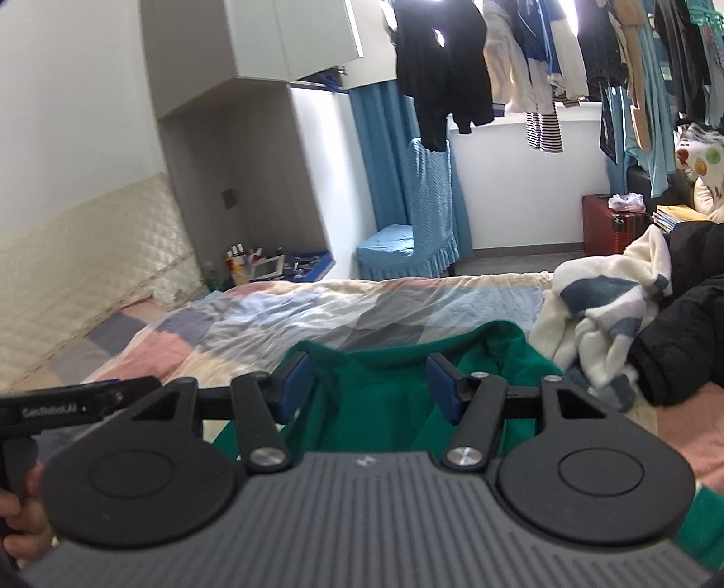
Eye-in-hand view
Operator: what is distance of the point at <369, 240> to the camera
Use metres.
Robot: 1.854 metres
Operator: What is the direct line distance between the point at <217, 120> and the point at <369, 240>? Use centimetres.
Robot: 103.6 centimetres
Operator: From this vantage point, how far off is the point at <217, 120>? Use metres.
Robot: 1.371 metres
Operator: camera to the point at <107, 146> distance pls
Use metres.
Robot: 0.898 metres
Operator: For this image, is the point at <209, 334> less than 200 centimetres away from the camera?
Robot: yes
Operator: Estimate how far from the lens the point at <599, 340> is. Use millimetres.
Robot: 410 millimetres
